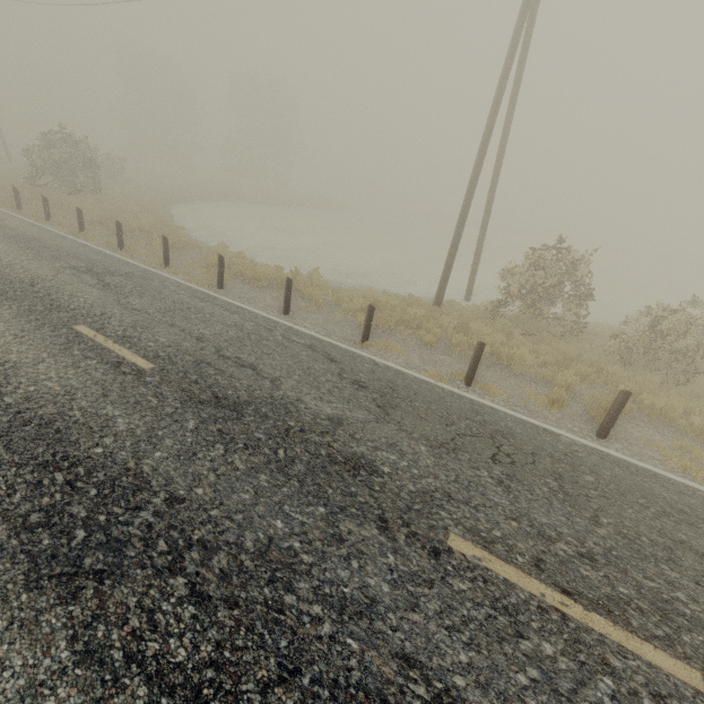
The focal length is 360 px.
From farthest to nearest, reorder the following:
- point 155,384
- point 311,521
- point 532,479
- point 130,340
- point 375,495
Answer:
1. point 130,340
2. point 155,384
3. point 532,479
4. point 375,495
5. point 311,521

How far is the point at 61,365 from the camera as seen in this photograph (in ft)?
18.5

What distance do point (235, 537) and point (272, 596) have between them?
0.69 meters

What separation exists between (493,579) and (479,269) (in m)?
24.2

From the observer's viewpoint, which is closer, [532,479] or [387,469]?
[387,469]

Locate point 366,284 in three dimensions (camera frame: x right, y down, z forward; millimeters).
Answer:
(631, -2906, 15535)

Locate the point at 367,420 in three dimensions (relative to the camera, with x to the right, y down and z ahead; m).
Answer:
(0.25, 1.08, 5.67)

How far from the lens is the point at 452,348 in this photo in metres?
9.45

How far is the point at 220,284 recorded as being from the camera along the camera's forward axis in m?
10.9

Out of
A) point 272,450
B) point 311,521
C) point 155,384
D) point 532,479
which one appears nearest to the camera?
point 311,521

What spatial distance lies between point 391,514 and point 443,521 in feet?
1.98

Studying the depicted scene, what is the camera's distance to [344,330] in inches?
380

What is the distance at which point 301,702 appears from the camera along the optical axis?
2546mm

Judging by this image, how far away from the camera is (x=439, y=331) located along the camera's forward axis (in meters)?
10.0

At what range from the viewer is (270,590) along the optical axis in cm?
317

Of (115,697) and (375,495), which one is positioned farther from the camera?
(375,495)

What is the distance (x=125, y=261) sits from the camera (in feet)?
37.4

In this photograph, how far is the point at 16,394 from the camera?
4895mm

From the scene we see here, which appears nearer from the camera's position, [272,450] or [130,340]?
[272,450]

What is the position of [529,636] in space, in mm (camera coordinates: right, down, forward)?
(1553, 2492, 3164)

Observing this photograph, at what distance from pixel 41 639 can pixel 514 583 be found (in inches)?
158

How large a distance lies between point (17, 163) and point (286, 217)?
2244 centimetres
